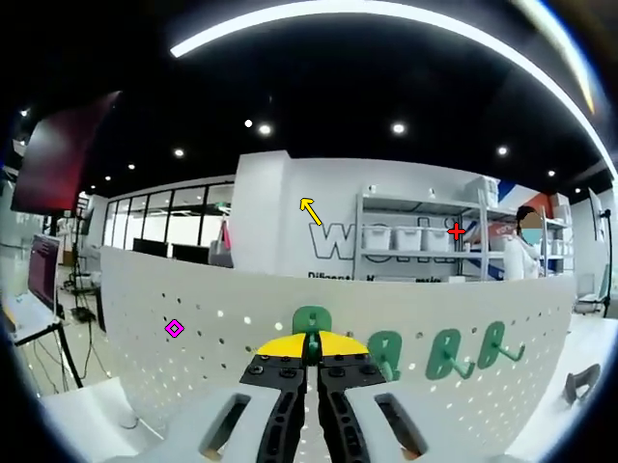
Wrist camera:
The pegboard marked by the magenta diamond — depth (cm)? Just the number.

16

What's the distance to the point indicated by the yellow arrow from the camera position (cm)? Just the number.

270

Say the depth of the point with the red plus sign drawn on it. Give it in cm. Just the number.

230

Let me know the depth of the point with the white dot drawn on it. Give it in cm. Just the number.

261

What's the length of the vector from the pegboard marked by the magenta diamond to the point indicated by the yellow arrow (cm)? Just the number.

262

